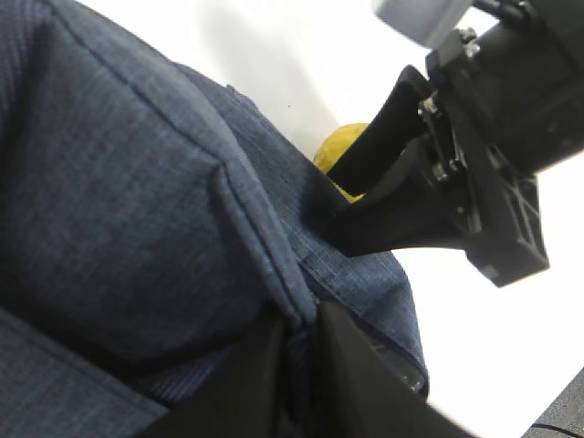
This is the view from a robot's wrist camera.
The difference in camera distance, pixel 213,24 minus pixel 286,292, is 22.3 centimetres.
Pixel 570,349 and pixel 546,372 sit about 3.4 centimetres from each other.
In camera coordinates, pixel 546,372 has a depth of 37.8 centimetres.
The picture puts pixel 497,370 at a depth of 36.3 centimetres.
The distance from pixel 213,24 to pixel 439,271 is 25.5 centimetres.
